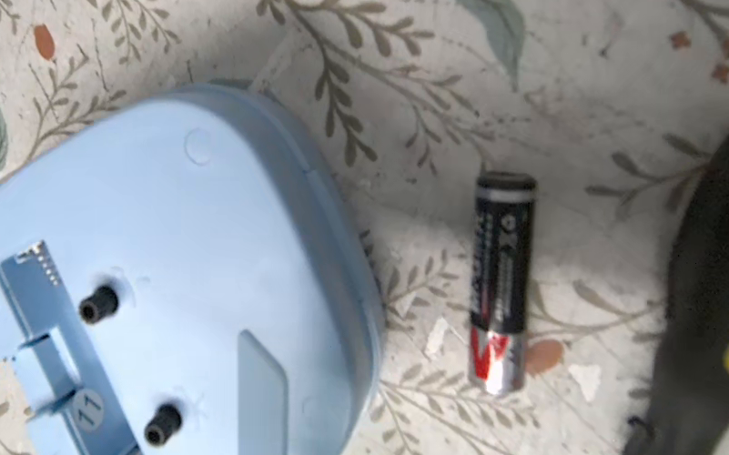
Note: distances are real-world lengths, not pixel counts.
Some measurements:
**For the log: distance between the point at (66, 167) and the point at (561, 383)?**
about 12.9 centimeters

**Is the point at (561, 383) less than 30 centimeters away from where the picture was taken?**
yes

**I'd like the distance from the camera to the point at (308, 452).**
about 13.2 centimeters

